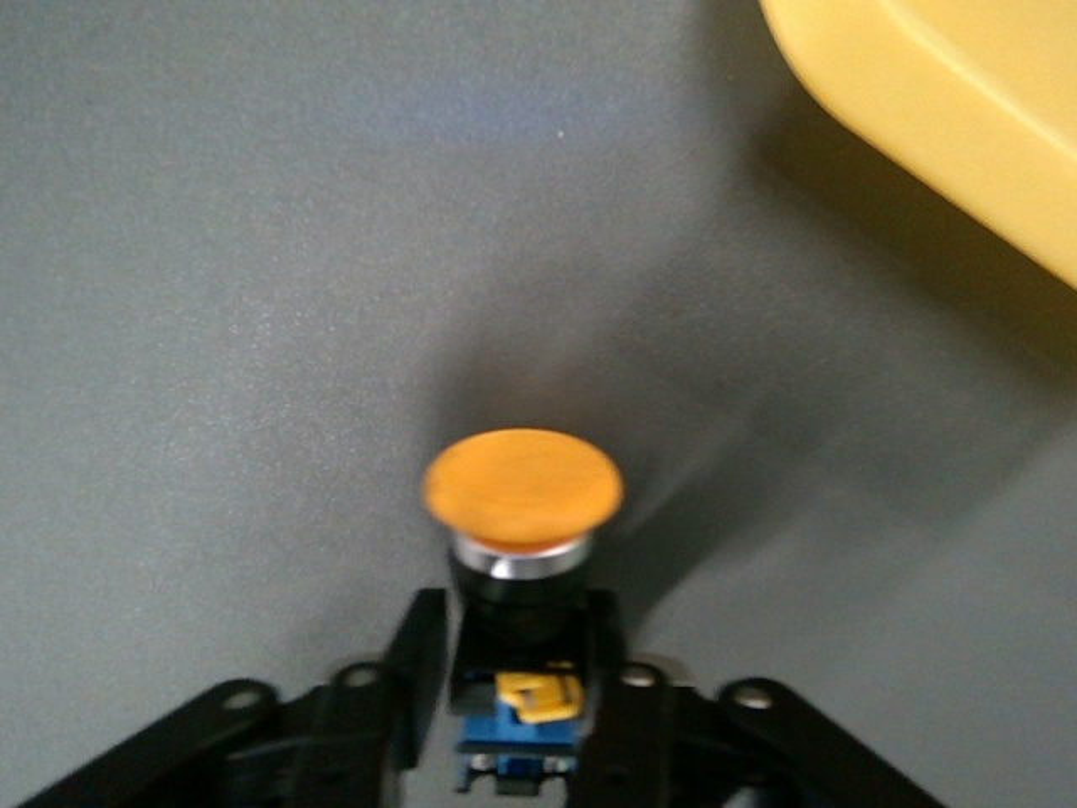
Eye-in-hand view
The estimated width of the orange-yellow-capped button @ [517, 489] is 0.04 meters.
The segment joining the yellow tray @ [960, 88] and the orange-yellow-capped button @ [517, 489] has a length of 0.10 meters.
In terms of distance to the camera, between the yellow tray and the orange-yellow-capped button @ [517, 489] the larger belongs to the orange-yellow-capped button.
